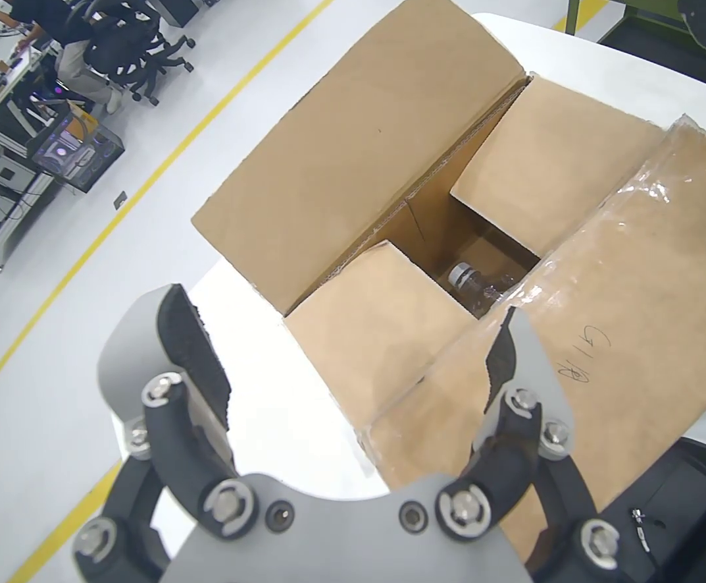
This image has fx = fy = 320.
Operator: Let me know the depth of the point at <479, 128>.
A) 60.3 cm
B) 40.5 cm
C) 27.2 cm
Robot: C
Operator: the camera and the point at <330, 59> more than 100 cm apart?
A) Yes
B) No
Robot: A
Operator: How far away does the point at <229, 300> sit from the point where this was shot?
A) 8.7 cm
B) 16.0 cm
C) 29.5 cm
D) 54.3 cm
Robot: D
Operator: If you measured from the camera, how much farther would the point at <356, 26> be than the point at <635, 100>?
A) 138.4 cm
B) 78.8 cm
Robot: A
